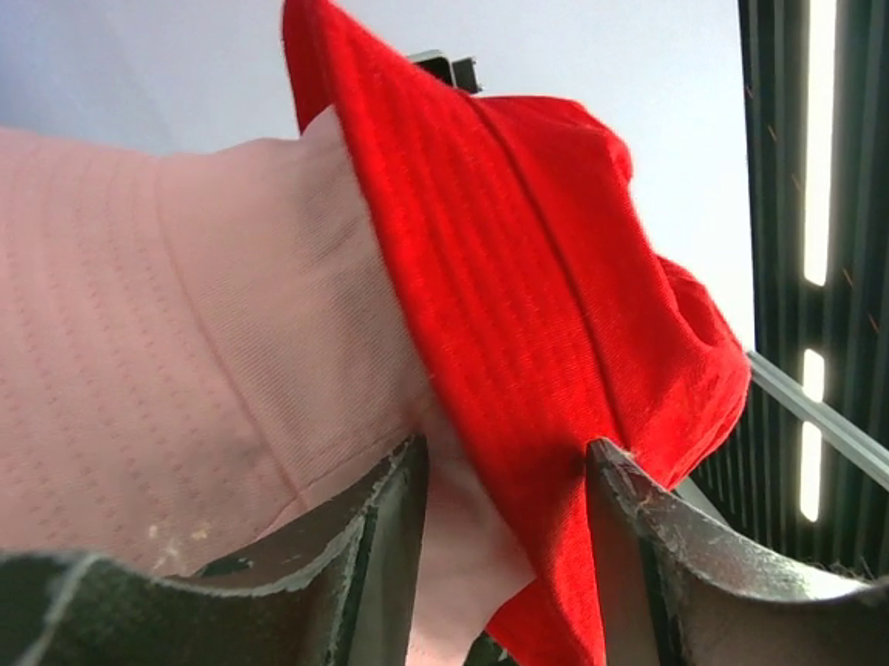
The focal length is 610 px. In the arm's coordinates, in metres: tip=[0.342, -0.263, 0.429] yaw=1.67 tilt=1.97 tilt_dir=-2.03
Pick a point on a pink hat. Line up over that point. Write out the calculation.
Pink hat: at (186, 340)
Spot straight below the gripper: (506, 449)
Gap right in the image ≈ -0.050 m
Gap up in the image ≈ -0.026 m (as if seen from straight overhead; perspective puts the point's pixel above the landing spot)
Image right, in the arm's axes = (cos(yaw), sin(yaw)) = (cos(1.67), sin(1.67)) = (-0.099, 0.995)
Image up, in the arm's axes = (-sin(yaw), cos(yaw)) = (-0.995, -0.099)
Move = gap right × image right + gap up × image up = -0.050 × (-0.099, 0.995) + (-0.026) × (-0.995, -0.099) = (0.031, -0.047) m
Target = tip + move = (0.342, -0.263) + (0.031, -0.047) = (0.373, -0.310) m
Distance to move = √(0.031² + (-0.047)²) = 0.056 m
Already lined up (within 0.02 m)? 0.056 ≥ 0.02, so no
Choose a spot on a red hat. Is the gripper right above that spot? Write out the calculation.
Red hat: at (526, 309)
Spot straight below the gripper: (506, 449)
Gap right in the image ≈ -0.026 m (as if seen from straight overhead; perspective puts the point's pixel right of the landing spot)
Gap up in the image ≈ -0.011 m (as if seen from straight overhead; perspective puts the point's pixel above the landing spot)
Image right, in the arm's axes = (cos(yaw), sin(yaw)) = (cos(1.67), sin(1.67)) = (-0.099, 0.995)
Image up, in the arm's axes = (-sin(yaw), cos(yaw)) = (-0.995, -0.099)
Move = gap right × image right + gap up × image up = -0.026 × (-0.099, 0.995) + (-0.011) × (-0.995, -0.099) = (0.014, -0.025) m
Target = tip + move = (0.342, -0.263) + (0.014, -0.025) = (0.356, -0.288) m
Distance to move = √(0.014² + (-0.025)²) = 0.029 m
Lined up (within 0.02 m)? 0.029 ≥ 0.02, so no
